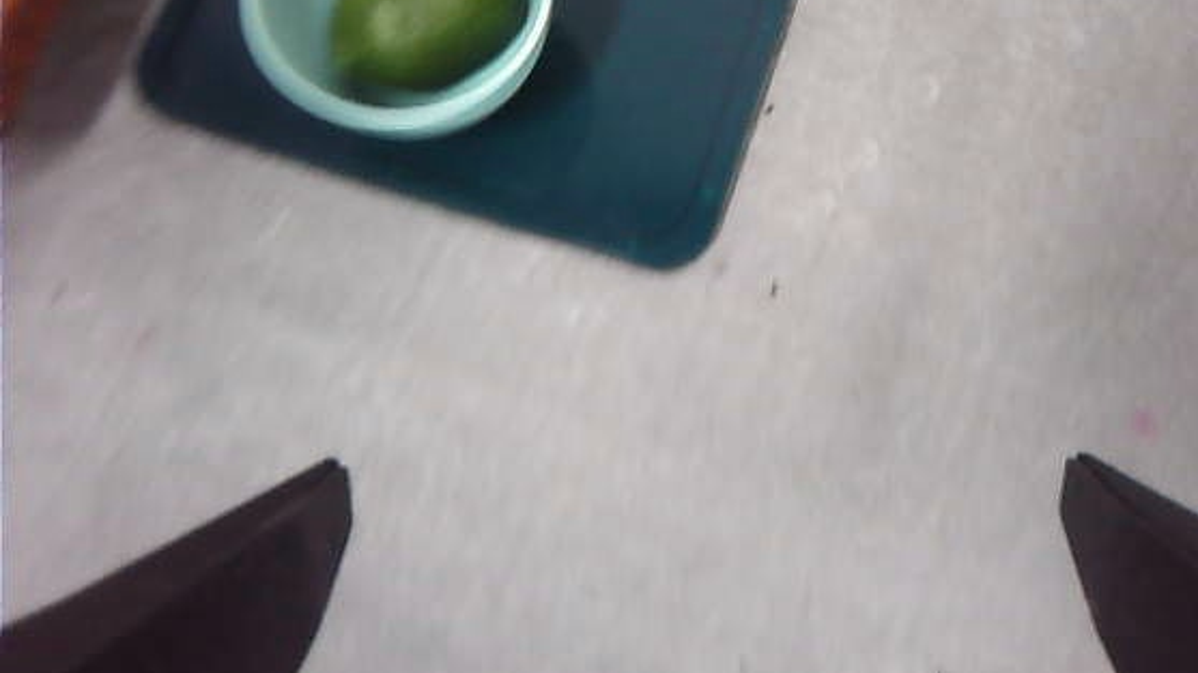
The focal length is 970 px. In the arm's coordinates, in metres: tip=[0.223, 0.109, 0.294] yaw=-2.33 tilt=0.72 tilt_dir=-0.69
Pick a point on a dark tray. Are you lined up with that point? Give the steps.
Dark tray: pixel (614, 155)
Where the gripper would land if lowered straight down: (746, 565)
Error right in the image ≈ -0.056 m
Error up in the image ≈ 0.171 m
Image right, in the arm's axes = (cos(yaw), sin(yaw)) = (cos(-2.33), sin(-2.33)) = (-0.688, -0.725)
Image up, in the arm's axes = (-sin(yaw), cos(yaw)) = (0.725, -0.688)
Move = error right × image right + error up × image up = -0.056 × (-0.688, -0.725) + 0.171 × (0.725, -0.688) = (0.163, -0.077) m
Target = tip + move = (0.223, 0.109) + (0.163, -0.077) = (0.386, 0.032) m
Length of the move = √(0.163² + (-0.077)²) = 0.180 m
Lined up (within 0.02 m)? 0.180 ≥ 0.02, so no
